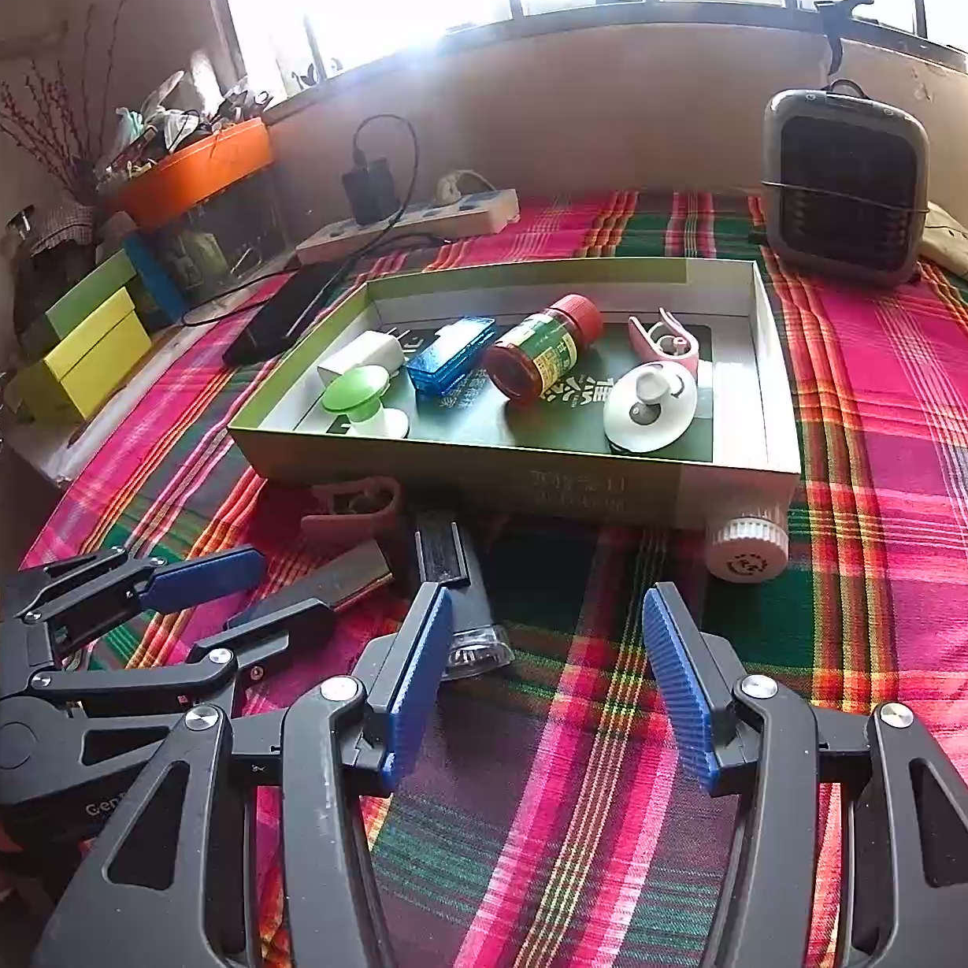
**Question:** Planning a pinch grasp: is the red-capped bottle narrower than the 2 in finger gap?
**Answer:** Yes.

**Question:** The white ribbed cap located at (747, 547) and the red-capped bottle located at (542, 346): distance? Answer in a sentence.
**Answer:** The estimated distance from the red-capped bottle to the white ribbed cap is 4.8 in.

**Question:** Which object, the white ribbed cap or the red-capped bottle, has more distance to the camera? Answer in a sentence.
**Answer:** When the white ribbed cap and the red-capped bottle are compared by camera distance, the farther is the red-capped bottle.

